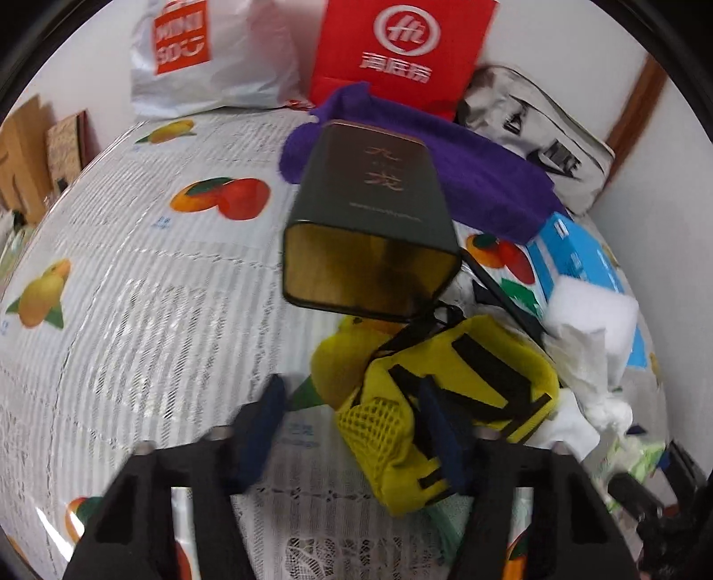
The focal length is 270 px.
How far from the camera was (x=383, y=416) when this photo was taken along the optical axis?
0.090 meters

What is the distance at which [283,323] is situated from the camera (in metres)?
0.141

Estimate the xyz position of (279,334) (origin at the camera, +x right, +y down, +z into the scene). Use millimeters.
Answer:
(-38, 13, 138)

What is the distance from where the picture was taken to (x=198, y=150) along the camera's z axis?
0.211 meters

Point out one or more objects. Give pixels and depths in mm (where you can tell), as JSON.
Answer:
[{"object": "white foam block", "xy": [593, 308]}, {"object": "yellow plush", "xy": [339, 362], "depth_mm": 138}, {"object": "dark tin", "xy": [370, 223], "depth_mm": 104}]

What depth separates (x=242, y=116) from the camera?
26.5 cm

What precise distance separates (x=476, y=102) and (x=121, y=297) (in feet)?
1.662

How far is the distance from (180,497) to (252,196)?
0.655ft

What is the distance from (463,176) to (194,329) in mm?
315

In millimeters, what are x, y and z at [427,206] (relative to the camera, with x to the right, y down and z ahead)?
(36, -49, 119)

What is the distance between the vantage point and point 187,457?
6.2 cm

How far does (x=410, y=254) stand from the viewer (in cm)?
11.1

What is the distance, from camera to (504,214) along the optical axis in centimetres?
21.2

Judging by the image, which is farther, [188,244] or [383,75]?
[383,75]

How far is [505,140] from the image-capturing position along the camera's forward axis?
12.66 inches

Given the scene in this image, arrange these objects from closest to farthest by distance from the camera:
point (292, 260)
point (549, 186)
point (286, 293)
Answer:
point (292, 260), point (286, 293), point (549, 186)

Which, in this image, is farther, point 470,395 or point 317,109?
point 317,109

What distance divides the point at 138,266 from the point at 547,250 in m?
0.332
